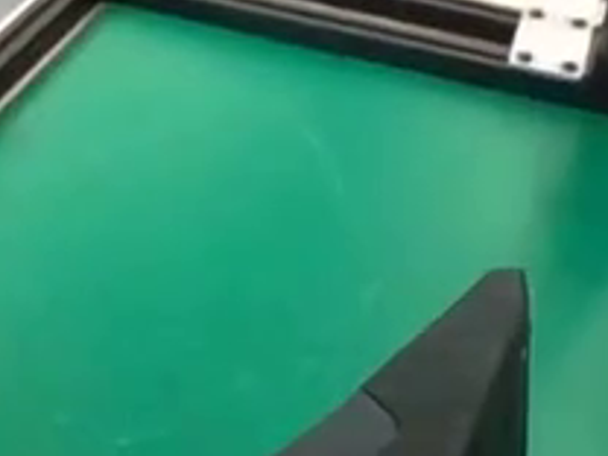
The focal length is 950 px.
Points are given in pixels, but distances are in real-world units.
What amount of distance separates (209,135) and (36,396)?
7.29 inches

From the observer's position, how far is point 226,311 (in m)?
0.492

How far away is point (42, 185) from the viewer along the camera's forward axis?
55.5 cm

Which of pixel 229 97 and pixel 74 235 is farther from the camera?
pixel 229 97

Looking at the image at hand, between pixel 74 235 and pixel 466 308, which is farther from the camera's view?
pixel 74 235

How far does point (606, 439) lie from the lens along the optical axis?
0.430m

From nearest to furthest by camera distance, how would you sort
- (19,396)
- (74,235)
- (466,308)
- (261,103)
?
(466,308), (19,396), (74,235), (261,103)

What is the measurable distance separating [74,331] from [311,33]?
26.0 centimetres

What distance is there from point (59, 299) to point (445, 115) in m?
0.246

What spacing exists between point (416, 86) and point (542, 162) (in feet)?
0.339

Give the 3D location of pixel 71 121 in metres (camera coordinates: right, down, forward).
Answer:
(-0.129, -0.063, 0.592)

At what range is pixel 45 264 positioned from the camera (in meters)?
0.514

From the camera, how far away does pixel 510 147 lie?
0.574 meters

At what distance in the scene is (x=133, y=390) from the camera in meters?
0.461

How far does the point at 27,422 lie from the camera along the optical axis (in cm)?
45.1

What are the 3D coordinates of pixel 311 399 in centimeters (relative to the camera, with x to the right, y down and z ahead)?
(0.6, 7.8, 45.4)

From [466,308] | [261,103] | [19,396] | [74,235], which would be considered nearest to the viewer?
[466,308]

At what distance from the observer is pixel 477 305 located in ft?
0.304

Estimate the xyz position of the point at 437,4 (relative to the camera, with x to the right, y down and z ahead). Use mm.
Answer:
(93, -158, 659)

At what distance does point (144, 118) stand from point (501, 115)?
0.705ft

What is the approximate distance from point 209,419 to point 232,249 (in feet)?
0.334

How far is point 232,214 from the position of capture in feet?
1.761

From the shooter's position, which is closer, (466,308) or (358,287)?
(466,308)
